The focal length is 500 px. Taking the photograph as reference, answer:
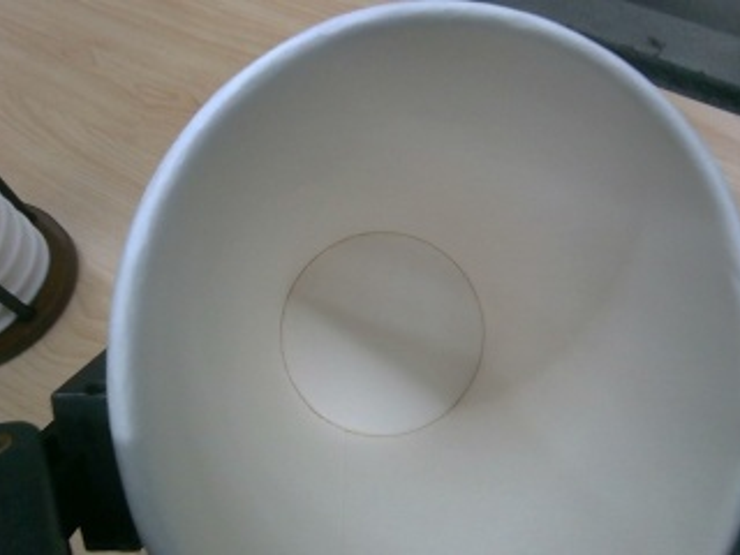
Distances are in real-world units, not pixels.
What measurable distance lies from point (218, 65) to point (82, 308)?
0.205 meters

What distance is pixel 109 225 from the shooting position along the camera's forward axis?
1.035 ft

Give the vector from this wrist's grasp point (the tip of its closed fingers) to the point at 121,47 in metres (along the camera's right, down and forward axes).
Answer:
(-0.204, -0.182, 0.279)

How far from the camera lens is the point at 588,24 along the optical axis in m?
1.260

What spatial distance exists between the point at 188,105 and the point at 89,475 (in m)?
0.345

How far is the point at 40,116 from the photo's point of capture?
357 millimetres

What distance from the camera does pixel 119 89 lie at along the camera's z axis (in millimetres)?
370

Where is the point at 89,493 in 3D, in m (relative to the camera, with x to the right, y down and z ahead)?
(-0.035, 0.027, 0.065)

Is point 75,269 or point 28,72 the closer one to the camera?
point 75,269

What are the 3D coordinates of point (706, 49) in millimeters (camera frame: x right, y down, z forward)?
(855, -579, 1221)

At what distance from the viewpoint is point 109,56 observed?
386 mm

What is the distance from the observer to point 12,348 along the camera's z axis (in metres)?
0.270

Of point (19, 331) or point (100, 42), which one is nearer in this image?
point (19, 331)

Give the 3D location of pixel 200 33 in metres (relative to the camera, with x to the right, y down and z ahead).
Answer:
(-0.133, -0.191, 0.400)

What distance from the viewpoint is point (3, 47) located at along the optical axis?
1.279ft

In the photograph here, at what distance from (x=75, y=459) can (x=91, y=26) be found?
441 mm

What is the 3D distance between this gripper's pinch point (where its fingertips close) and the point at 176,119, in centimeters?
31.0

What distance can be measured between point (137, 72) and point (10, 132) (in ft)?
0.306

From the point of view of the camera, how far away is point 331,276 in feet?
0.453

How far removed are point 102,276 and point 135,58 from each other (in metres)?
0.186

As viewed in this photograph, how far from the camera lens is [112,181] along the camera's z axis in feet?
1.087

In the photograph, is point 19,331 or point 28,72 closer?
point 19,331

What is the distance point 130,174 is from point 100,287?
8.2 centimetres
